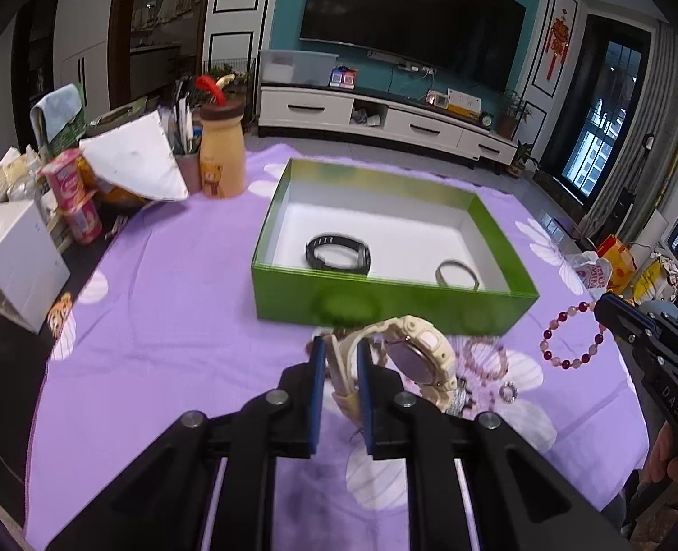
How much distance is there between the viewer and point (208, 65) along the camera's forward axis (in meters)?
1.411

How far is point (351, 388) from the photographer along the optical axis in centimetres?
12.0

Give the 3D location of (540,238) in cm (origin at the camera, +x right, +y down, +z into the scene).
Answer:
(43.3, -7.9, 47.7)

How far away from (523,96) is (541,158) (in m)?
0.766

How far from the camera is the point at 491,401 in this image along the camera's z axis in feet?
0.732

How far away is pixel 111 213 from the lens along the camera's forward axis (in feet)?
1.041

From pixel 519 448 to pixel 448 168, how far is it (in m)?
2.143

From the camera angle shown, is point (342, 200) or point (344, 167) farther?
point (342, 200)

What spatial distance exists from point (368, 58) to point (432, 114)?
0.631m

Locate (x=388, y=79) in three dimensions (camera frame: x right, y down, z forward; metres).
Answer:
(0.371, -1.473, 1.681)

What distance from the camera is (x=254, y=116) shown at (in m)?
1.650

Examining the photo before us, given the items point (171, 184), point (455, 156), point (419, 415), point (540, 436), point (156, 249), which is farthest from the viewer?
point (455, 156)

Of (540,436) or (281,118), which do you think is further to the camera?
(281,118)

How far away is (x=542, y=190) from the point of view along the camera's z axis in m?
2.220

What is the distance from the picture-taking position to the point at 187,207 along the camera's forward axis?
1.142 ft

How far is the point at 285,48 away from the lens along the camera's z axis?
1.435 metres

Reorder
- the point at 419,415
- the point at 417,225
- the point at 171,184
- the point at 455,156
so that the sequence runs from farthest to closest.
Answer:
the point at 455,156
the point at 417,225
the point at 171,184
the point at 419,415

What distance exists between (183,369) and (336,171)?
295 millimetres

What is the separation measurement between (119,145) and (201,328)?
1.087ft

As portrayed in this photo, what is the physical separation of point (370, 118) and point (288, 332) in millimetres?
1872

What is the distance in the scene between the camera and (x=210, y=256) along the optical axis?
293 mm

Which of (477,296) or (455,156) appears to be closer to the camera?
(477,296)

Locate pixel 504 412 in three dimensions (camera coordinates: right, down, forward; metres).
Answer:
(0.164, 0.137, 0.214)
